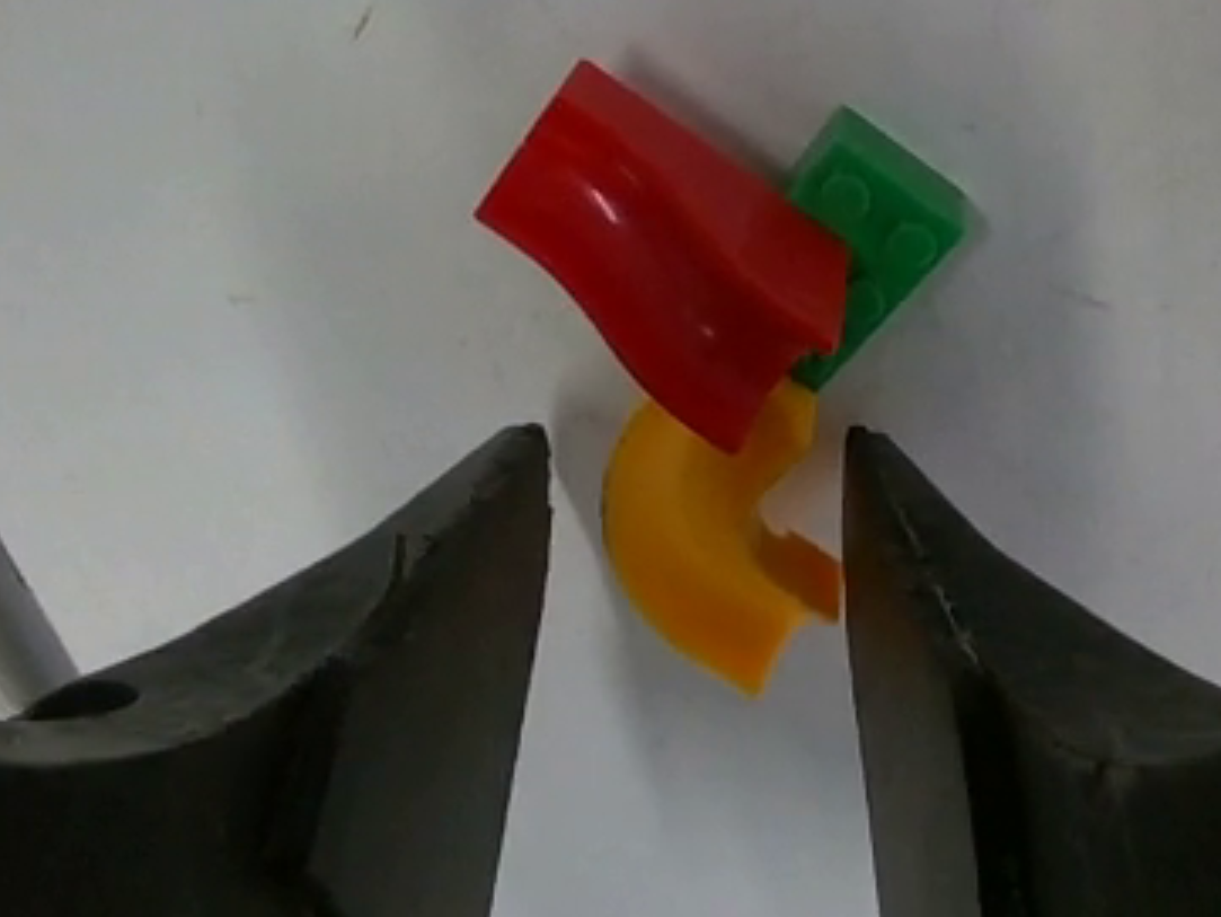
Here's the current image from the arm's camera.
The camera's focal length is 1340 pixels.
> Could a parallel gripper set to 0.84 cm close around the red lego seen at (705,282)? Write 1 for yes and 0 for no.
0
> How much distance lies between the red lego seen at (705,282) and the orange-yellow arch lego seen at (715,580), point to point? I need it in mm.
38 mm.
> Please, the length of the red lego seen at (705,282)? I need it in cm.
3.1 cm.
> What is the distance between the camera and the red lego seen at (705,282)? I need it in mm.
119 mm.
